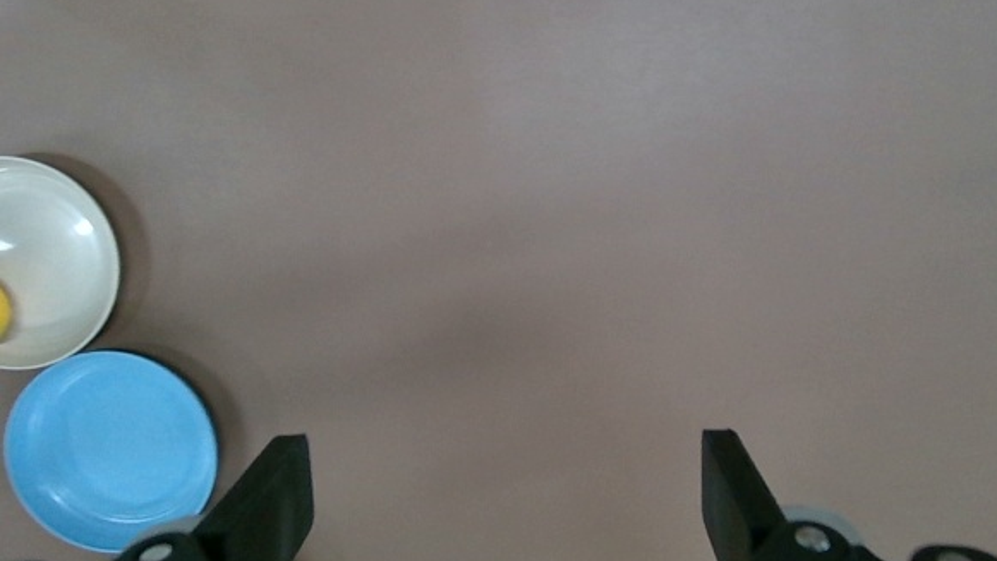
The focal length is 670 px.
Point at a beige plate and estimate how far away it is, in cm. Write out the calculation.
Pixel: (52, 256)
Edges: (60, 172), (60, 361)
Apparent span = 361 − 172 = 189 px
Physical span ≈ 17.8 cm
Distance from the camera = focal length × physical span ÷ apparent span = 670 × 17.8 ÷ 189 = 63.1 cm
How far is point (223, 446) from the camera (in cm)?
64.8
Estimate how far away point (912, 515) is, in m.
0.643
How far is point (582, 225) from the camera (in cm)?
62.0
